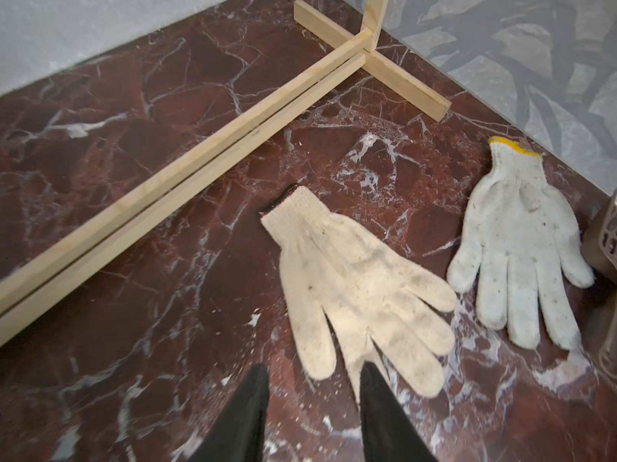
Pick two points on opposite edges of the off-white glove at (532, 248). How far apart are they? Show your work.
Physical size ~ 13.8 cm
Endpoints: (462, 227), (588, 265)
Size in the image = sqrt((588 - 462)**2 + (265 - 227)**2) = 132 px
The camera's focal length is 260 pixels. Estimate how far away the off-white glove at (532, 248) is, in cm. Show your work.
Depth = focal length * physical size / size in the image = 260 * 13.8 / 132 = 27.2 cm
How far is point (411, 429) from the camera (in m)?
0.07
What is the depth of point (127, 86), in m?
0.33
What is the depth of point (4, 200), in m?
0.26
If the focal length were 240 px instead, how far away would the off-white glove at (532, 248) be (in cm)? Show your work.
Depth = focal length * physical size / size in the image = 240 * 13.8 / 132 = 25.1 cm
